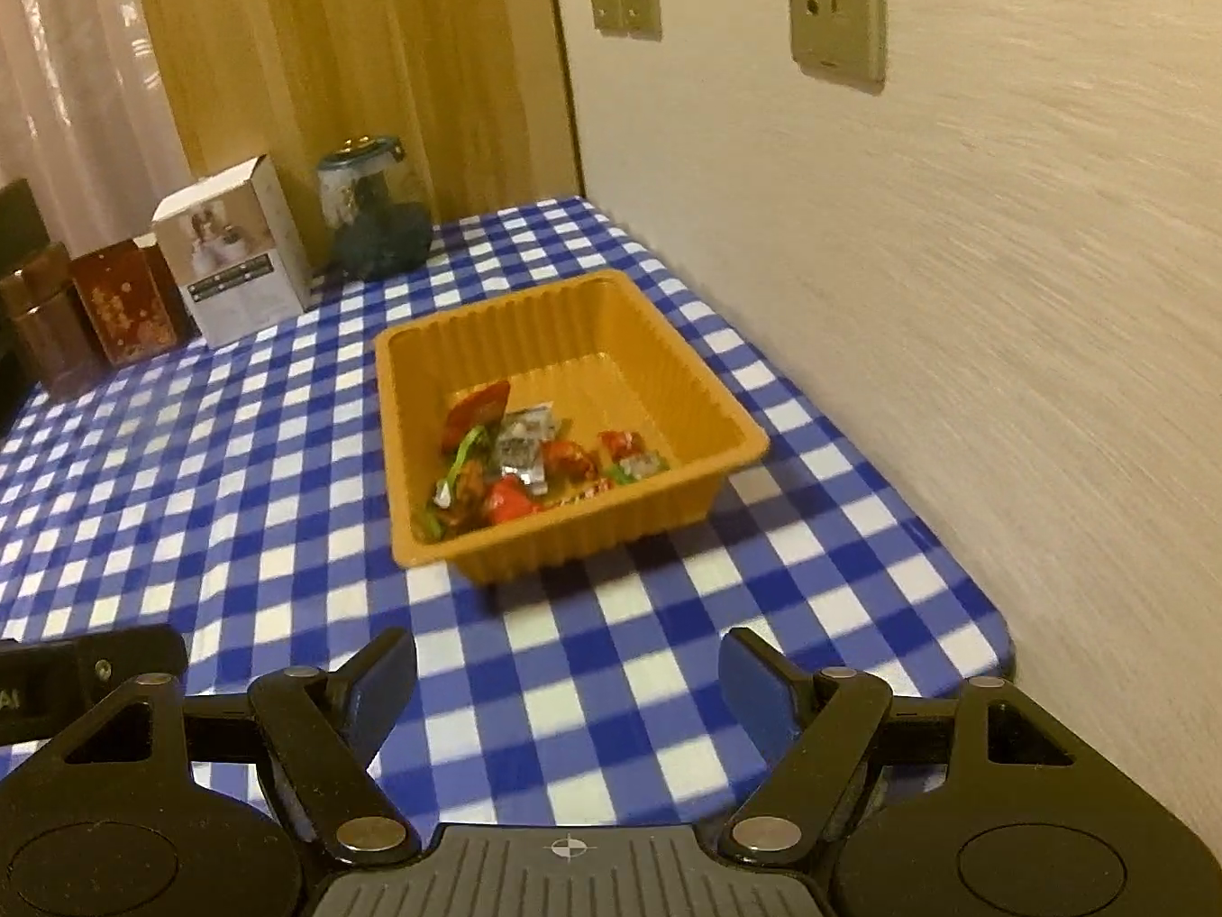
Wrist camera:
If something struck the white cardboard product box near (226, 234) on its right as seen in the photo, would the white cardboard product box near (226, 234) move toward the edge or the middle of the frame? the edge
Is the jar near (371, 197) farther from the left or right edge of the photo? right
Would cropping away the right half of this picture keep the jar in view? yes
